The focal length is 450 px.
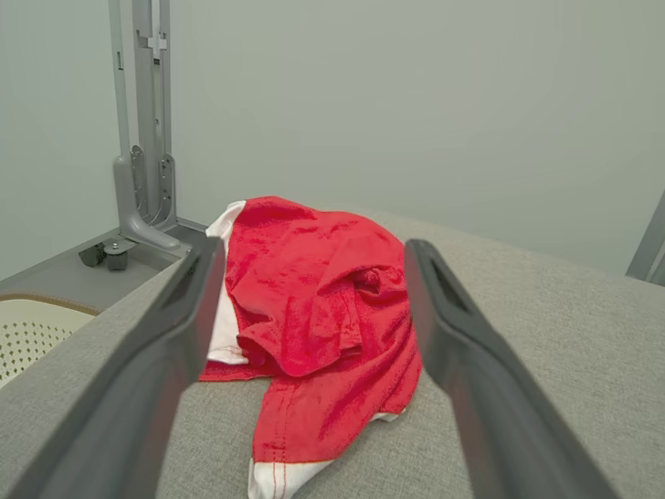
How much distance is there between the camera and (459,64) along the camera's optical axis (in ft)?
2.457

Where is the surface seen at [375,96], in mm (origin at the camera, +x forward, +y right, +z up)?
(820, 79, 283)

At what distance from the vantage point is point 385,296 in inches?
12.84

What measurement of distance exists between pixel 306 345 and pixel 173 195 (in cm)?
91.6

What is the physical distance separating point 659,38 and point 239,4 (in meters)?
0.694

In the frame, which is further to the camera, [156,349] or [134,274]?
[134,274]

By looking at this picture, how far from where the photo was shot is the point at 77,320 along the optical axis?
66.7cm

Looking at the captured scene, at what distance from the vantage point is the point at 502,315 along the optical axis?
0.380 m

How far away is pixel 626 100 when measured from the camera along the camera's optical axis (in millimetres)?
688

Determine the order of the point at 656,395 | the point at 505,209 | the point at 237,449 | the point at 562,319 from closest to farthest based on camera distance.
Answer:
the point at 237,449 → the point at 656,395 → the point at 562,319 → the point at 505,209

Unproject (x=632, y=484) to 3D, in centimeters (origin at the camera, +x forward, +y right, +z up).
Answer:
(25.9, 16.5, -13.0)

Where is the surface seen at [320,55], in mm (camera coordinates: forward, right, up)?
(823, -23, 364)

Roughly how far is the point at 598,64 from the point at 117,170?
36.32 inches

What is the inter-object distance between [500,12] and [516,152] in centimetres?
22.5

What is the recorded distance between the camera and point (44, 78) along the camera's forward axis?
0.732 meters

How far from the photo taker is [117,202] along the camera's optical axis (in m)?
0.987

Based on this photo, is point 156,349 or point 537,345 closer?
point 156,349

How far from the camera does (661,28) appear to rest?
636 mm

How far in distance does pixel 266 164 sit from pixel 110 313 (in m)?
0.652

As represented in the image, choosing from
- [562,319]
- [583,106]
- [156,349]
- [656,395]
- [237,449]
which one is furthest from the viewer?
[583,106]

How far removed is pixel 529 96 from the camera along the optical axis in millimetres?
733

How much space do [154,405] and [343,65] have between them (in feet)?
2.733

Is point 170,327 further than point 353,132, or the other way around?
point 353,132
